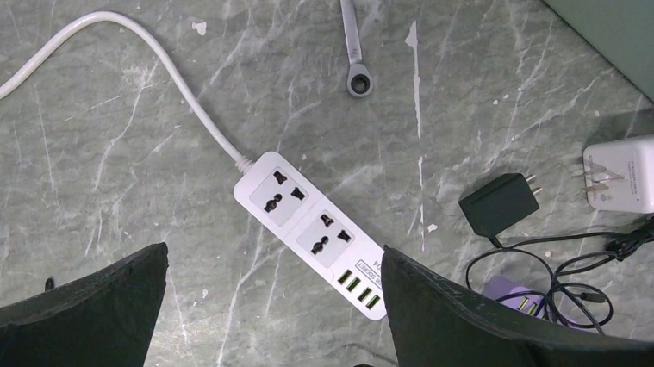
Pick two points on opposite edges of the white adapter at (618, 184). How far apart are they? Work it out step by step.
Real size: about 5.7 cm
Edge pixels: (618, 140), (618, 211)
Size in pixels = 211 - 140 = 71 px
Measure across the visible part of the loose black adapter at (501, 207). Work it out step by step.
Real size: about 3.9 cm
Edge pixels: (486, 184), (512, 224)
Size in pixels = sqrt((512 - 486)^2 + (224 - 184)^2) = 48 px
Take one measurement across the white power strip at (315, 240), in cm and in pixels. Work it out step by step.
Real size: about 4.8 cm
Edge pixels: (301, 257), (342, 212)
Size in pixels = sqrt((342 - 301)^2 + (257 - 212)^2) = 61 px
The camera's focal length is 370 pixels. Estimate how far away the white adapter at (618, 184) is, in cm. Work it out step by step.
Distance = focal length * real size / size in pixels = 370 * 5.7 / 71 = 29.7 cm
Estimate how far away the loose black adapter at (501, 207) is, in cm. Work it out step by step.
Distance = focal length * real size / size in pixels = 370 * 3.9 / 48 = 30.1 cm
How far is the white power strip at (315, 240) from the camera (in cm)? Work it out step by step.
Distance = focal length * real size / size in pixels = 370 * 4.8 / 61 = 29.1 cm
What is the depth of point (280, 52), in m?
0.309
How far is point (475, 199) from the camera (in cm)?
30.9
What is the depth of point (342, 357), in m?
0.331
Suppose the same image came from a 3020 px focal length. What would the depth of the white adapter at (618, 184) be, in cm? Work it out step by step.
Distance = focal length * real size / size in pixels = 3020 * 5.7 / 71 = 242.5 cm
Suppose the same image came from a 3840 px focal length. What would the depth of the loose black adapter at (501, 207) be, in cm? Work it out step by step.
Distance = focal length * real size / size in pixels = 3840 * 3.9 / 48 = 312.0 cm
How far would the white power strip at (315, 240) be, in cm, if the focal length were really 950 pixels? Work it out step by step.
Distance = focal length * real size / size in pixels = 950 * 4.8 / 61 = 74.8 cm
